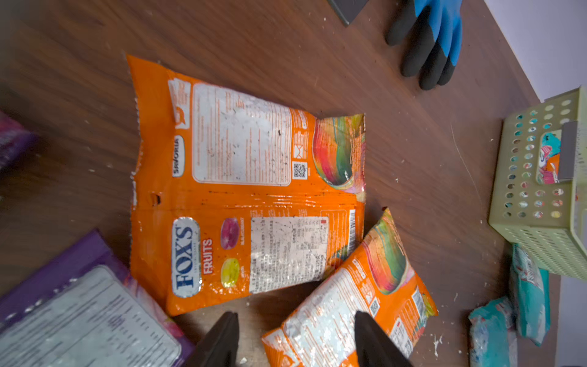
Estimate the sideways and vertical offset of the orange packet at (247, 216) from the gripper's line of sight. (Unit: centimetres)
left: 3.0; up: 1.8

What left-right shift would put the TCP in line with the basket at (537, 212) (centimetres)?
right: 32.9

If the gripper moves 29 cm in the direction it points, is it still short of the basket at (537, 212), or not? Yes or no?
No

Forward distance along the approach axis, fingertips to the orange packet at (247, 216) (centimetres)? Digits only.
5.4

